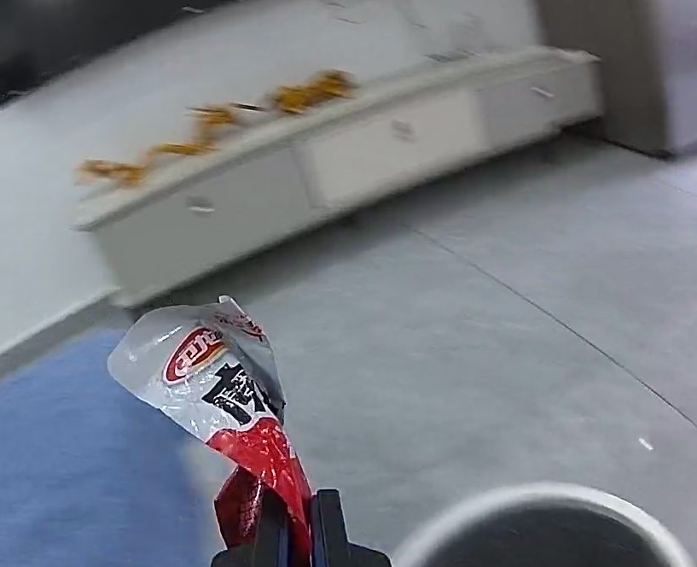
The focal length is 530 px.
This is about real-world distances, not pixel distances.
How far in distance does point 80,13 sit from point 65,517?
58.28 inches

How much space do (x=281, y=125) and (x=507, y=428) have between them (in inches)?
40.97

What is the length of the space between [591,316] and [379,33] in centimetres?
119.8

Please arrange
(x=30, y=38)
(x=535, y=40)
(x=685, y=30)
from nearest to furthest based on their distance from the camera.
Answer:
(x=30, y=38), (x=685, y=30), (x=535, y=40)

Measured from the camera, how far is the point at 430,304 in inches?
48.20

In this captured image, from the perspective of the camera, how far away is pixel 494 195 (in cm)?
164.9

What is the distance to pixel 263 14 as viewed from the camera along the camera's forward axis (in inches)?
59.48

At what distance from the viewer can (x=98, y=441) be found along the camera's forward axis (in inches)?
12.87

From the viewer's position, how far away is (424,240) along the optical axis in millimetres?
1504

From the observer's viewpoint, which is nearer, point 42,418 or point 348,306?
point 42,418

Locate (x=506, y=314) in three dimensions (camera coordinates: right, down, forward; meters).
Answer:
(0.347, 0.060, 1.116)

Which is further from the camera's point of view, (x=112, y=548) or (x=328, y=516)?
(x=112, y=548)

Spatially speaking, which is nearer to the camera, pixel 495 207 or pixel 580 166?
pixel 495 207

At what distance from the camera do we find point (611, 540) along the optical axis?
0.343m

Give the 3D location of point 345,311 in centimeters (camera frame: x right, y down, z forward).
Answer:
(-0.6, 6.8, 129.0)

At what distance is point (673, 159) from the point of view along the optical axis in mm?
1628

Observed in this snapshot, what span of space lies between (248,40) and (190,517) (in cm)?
152.4

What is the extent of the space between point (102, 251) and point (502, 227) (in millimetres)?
1107

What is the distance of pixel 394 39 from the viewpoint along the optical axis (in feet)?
5.609

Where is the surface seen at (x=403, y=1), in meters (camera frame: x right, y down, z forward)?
(0.214, -1.009, 1.665)

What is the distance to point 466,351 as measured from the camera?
3.426 ft

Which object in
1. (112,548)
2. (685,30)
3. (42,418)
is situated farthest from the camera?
(685,30)

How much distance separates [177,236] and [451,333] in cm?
77.6
